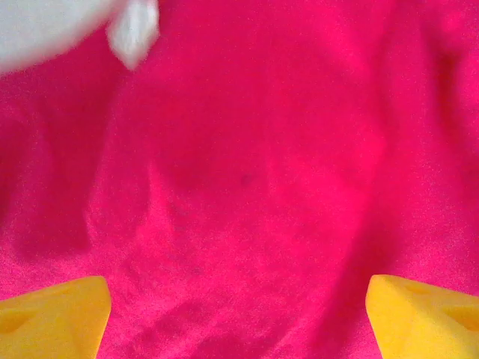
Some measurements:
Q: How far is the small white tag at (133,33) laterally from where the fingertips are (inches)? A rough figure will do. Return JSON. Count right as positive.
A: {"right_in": -2}
